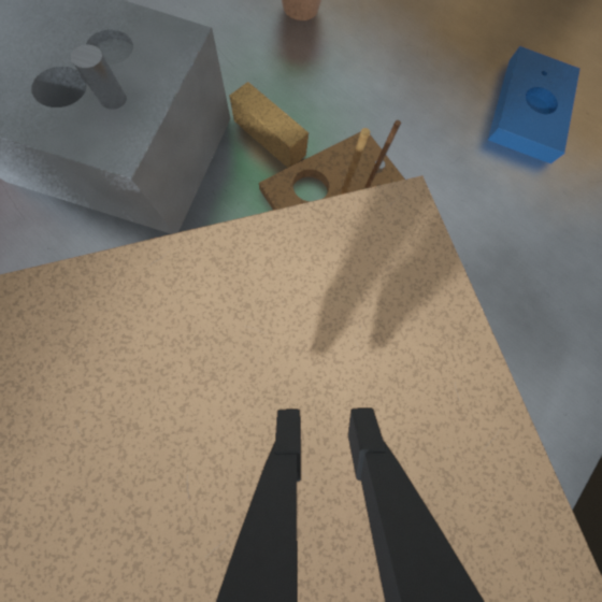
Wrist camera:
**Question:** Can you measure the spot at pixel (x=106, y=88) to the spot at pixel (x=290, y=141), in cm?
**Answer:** About 12.2 centimetres.

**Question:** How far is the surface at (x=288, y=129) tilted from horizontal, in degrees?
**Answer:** About 0°.

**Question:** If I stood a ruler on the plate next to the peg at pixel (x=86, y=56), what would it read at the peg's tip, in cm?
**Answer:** About 2.4 centimetres.

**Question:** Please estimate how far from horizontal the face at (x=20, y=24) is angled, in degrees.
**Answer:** About 0°.

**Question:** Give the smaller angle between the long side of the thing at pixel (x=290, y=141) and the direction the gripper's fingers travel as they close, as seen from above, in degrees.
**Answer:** About 44°.

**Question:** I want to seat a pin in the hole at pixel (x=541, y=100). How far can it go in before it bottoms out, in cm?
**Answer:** About 0.9 centimetres.

